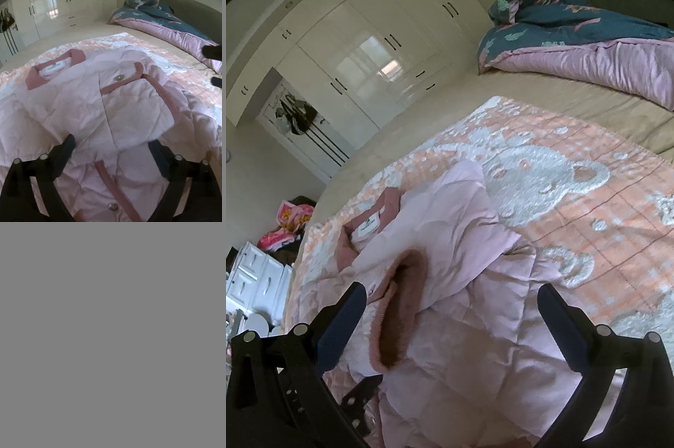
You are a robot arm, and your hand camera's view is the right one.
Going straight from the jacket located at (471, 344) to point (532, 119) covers 17.6 in.
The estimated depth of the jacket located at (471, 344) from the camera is 7.3 in.
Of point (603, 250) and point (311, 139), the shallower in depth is point (603, 250).
